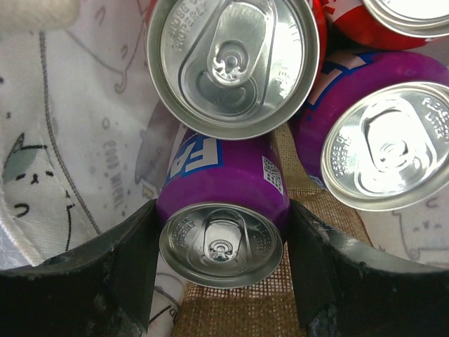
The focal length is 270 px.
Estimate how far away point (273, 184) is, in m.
0.11
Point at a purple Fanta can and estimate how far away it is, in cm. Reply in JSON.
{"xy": [370, 130], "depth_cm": 9.4}
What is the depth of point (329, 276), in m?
0.08
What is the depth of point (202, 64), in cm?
8.6
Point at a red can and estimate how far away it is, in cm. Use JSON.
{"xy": [391, 24], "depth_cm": 7.7}
